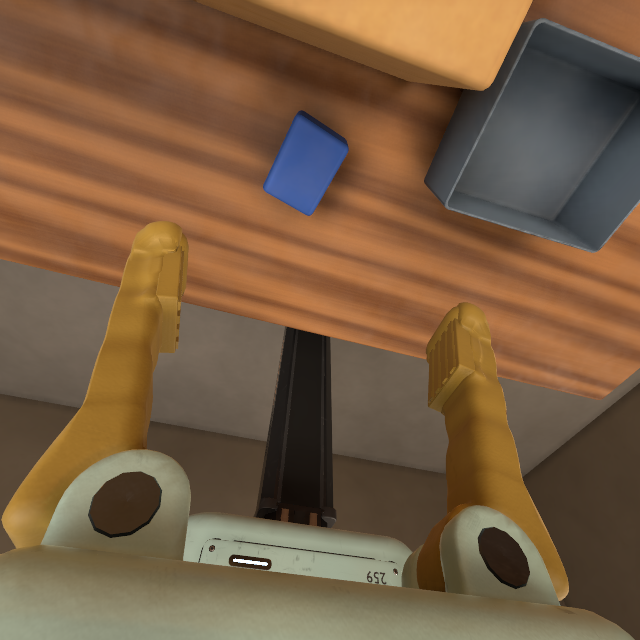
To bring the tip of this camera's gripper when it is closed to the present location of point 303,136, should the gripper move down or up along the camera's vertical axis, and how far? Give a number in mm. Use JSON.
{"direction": "up", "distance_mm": 151}

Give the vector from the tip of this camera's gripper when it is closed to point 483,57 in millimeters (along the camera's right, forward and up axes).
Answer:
(75, 18, 109)

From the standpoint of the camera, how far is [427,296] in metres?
0.442

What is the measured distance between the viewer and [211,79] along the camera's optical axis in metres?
0.307

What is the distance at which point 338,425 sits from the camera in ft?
5.803

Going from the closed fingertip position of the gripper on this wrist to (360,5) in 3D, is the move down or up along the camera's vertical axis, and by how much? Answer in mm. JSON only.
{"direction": "up", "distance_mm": 124}

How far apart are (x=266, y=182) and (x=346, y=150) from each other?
0.080 meters

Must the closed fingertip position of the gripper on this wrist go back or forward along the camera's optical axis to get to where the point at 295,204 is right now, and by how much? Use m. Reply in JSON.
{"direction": "forward", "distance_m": 0.196}

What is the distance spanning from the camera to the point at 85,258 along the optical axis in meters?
0.416

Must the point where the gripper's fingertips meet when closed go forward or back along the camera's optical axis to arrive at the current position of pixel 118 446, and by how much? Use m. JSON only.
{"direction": "back", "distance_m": 0.077}

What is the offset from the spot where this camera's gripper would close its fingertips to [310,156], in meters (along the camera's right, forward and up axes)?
(-0.008, 0.170, 0.138)

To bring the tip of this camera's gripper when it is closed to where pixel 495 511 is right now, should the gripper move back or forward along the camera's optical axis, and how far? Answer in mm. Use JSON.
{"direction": "back", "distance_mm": 68}

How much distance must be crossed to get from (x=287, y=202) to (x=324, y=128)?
0.238 feet

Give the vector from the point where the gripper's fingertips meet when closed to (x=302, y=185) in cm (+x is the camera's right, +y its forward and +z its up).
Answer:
(-1.6, 18.5, 11.8)

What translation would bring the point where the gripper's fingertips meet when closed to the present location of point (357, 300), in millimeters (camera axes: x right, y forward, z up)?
(50, 312, 16)

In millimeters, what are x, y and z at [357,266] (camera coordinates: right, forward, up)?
(46, 417, 66)

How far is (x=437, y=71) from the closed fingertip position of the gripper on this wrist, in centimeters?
12.2

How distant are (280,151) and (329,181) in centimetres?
5.1

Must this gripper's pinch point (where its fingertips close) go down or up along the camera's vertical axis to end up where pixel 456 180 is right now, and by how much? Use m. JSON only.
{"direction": "up", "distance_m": 0.106}

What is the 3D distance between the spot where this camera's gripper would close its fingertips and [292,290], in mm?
307
